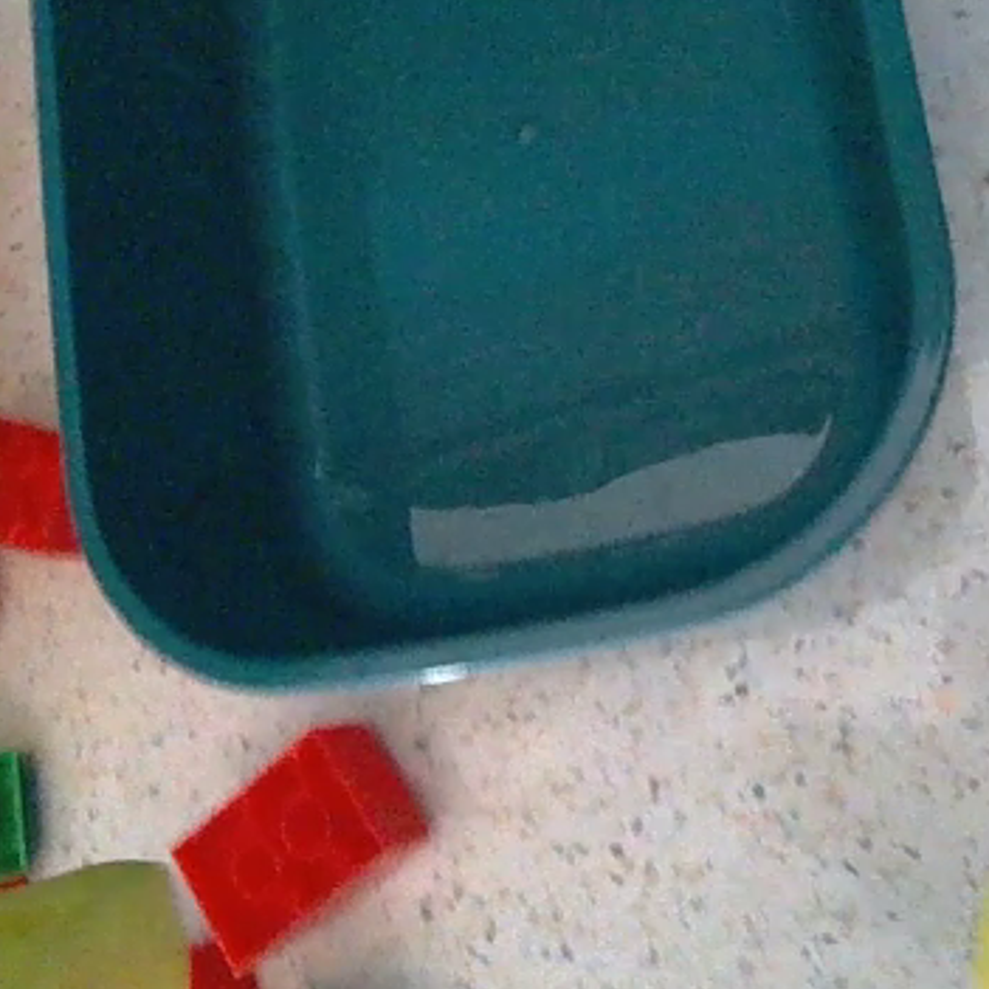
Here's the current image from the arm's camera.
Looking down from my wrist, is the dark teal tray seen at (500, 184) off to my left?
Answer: Yes.
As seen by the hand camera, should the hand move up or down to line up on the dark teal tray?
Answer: It's up.
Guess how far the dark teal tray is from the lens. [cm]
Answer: About 25.6 centimeters from the camera.
